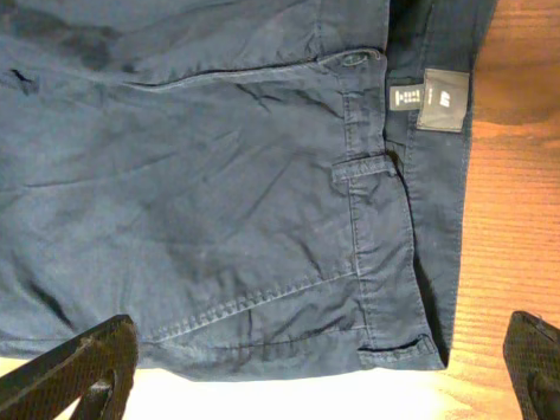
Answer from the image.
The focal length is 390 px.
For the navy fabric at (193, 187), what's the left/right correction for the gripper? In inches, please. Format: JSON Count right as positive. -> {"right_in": -3.8}
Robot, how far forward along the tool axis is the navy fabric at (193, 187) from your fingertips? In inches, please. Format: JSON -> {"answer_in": 8.0}
